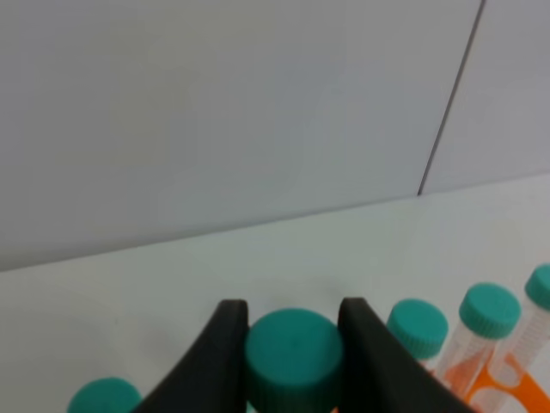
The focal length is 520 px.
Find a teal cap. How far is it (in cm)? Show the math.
Position in the image: (293, 348)
Opposite edges: (246, 360), (342, 360)
Size in pixels = 342 - 246 = 96 px
True size ~ 1.8 cm
Distance = focal length * true size / size in pixels = 520 * 1.8 / 96 = 9.8 cm
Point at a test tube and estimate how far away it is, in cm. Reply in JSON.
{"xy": [417, 323], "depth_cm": 19.1}
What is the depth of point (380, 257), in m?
0.402
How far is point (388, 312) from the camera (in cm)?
35.6
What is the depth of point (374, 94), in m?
0.389
